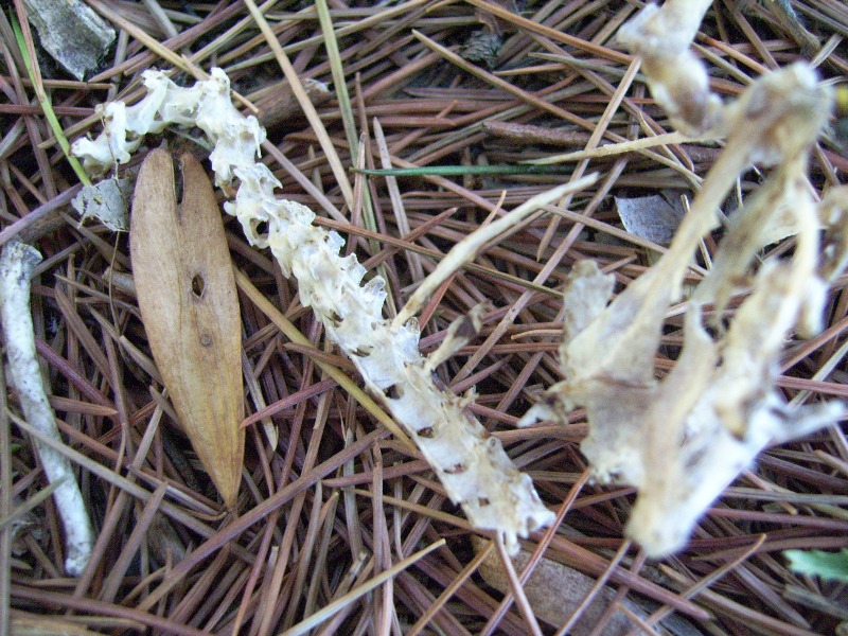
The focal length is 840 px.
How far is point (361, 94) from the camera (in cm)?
13.1
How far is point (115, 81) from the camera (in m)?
0.129
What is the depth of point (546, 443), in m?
0.115
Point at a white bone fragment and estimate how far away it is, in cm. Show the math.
Pixel: (339, 298)
Edges: (144, 73), (547, 523)
Size in the image = sqrt((547 - 144)**2 + (523 - 73)**2) = 604 px
True size ~ 7.8 cm
Depth = focal length * true size / size in the image = 840 * 7.8 / 604 = 10.8 cm
